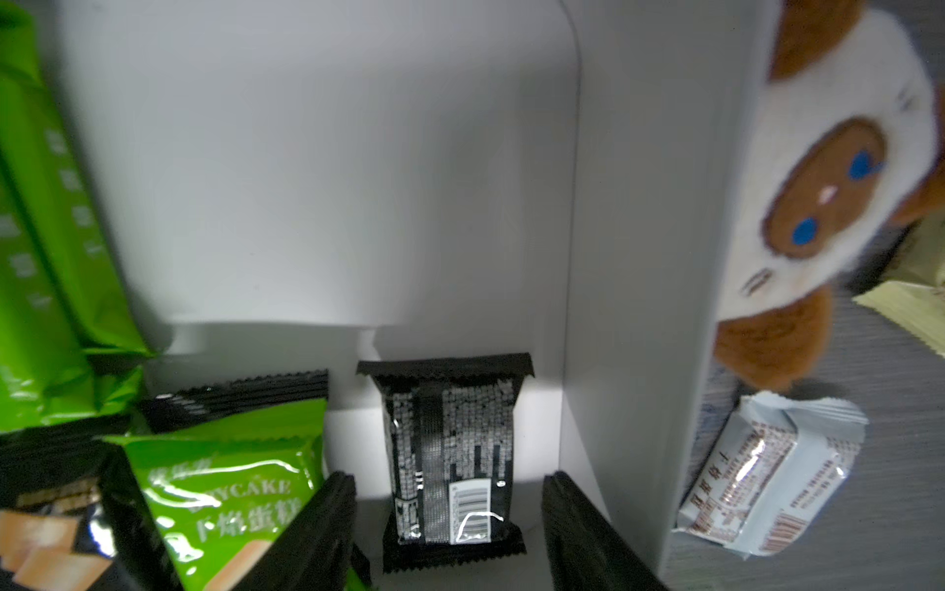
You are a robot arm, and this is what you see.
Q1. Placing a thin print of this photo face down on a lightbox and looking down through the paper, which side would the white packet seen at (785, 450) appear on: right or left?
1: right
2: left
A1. 2

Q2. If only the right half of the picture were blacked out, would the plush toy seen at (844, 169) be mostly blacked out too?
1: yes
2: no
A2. 1

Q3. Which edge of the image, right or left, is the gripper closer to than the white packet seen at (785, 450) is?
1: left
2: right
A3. 1

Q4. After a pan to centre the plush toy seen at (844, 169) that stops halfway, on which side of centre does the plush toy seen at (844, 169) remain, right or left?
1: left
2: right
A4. 2

